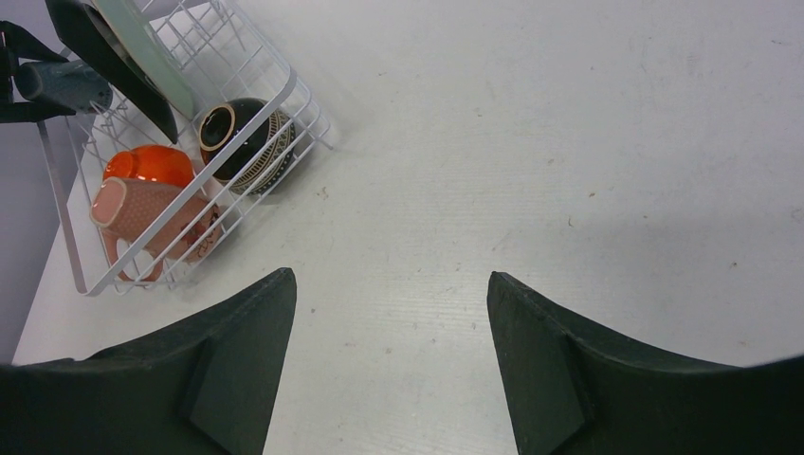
Operator: Is the pink mug at (132, 199) still farther away than 400 mm along the line the tool tip is pointing? Yes or no?
Robot: No.
Operator: Lateral shift needed to align the end effector with the pink mug at (132, 199)?
Robot: Left: 253 mm.
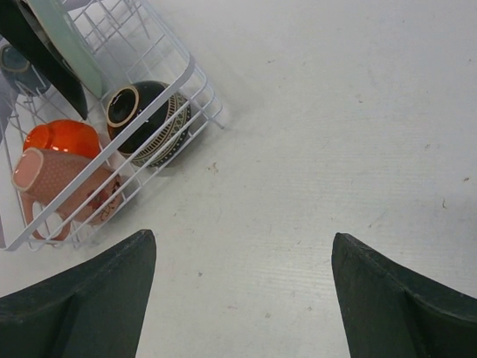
Operator: Is the pink mug at (48, 168) still farther away than 400 mm along the line the tool tip is pointing? Yes or no?
Robot: No.
Operator: Lateral shift needed to align the end effector with the pink mug at (48, 168)?
Robot: Left: 218 mm.
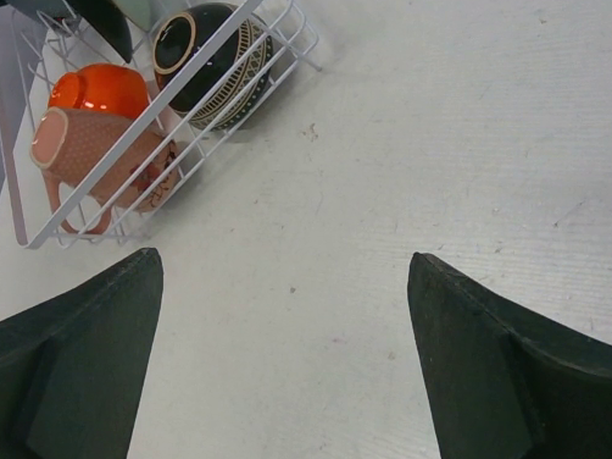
Operator: Is the pink mug at (77, 134) still farther away than 100 mm along the line the tool tip is pointing? Yes or no?
Robot: Yes.
Operator: Lateral shift needed to align the end effector with the pink mug at (77, 134)?
Robot: Left: 167 mm.
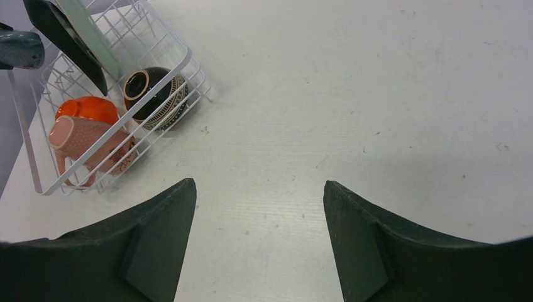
Operator: Is the pink mug at (76, 132) still farther away than 300 mm along the line the tool tip is pointing? Yes or no?
Robot: No.
Operator: Lateral shift needed to align the end effector with the pink mug at (76, 132)?
Robot: Left: 266 mm.
